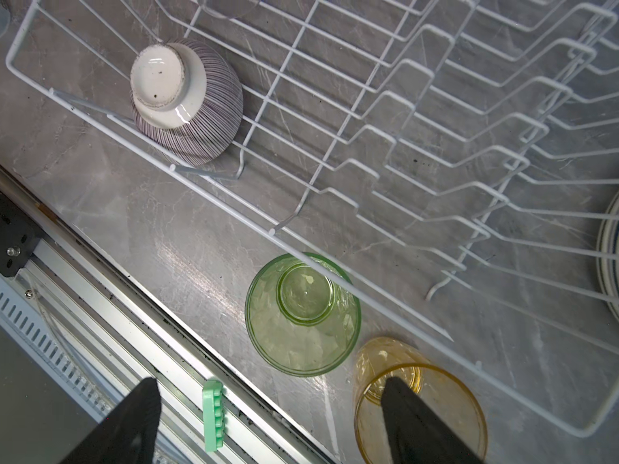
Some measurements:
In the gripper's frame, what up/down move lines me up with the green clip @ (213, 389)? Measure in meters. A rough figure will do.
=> Down 0.17 m.
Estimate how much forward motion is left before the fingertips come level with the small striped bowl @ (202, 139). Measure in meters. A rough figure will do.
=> 0.20 m.
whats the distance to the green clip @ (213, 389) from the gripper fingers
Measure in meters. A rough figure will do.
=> 0.22 m.
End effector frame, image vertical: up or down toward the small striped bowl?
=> Up.
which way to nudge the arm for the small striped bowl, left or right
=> Left.
